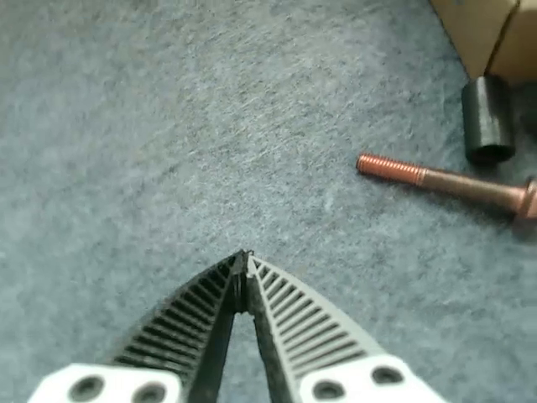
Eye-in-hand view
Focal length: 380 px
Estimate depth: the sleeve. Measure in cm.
The depth is 15.5 cm.

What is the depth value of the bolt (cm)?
15.5 cm, roughly.

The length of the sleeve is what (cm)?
I'd say 3.8 cm.

